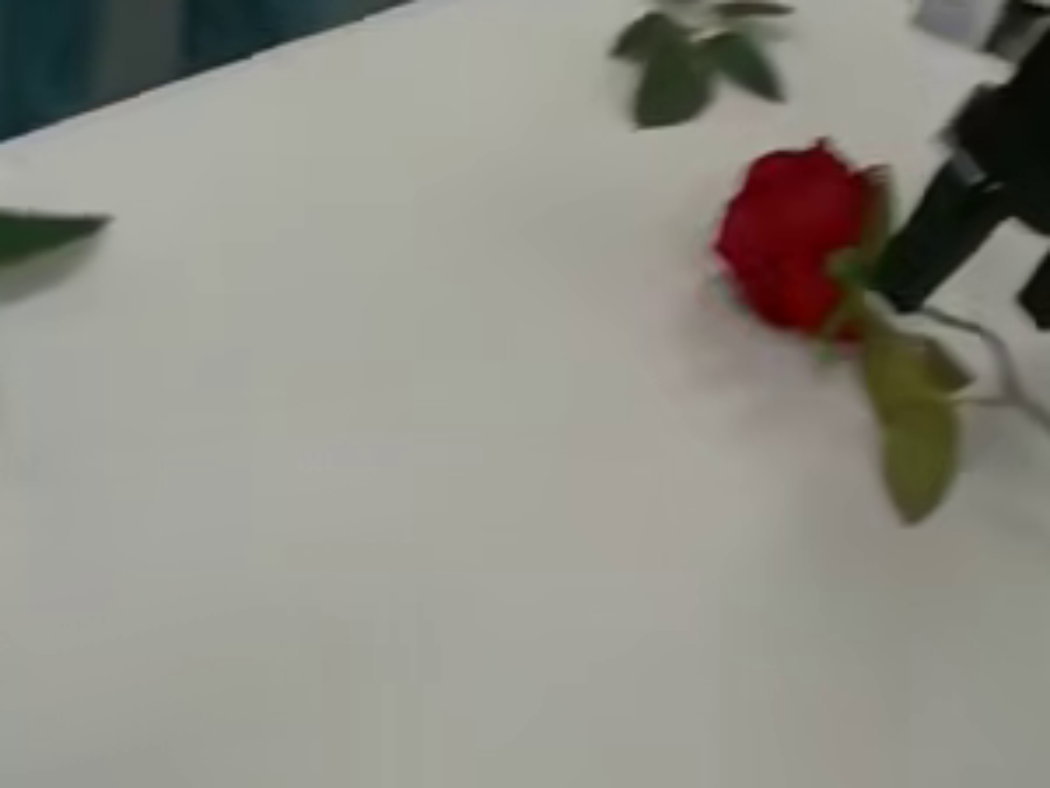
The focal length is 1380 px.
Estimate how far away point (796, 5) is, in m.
0.822
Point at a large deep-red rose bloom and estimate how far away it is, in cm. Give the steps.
Position in the image: (782, 232)
Opposite edges: (763, 318), (820, 145)
Size in pixels = sqrt((820 - 763)^2 + (318 - 145)^2) = 182 px
Actual size: about 7.7 cm
Distance from the camera = focal length * actual size / size in pixels = 1380 * 7.7 / 182 = 58.4 cm
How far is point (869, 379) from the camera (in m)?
0.586
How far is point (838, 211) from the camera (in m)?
0.570
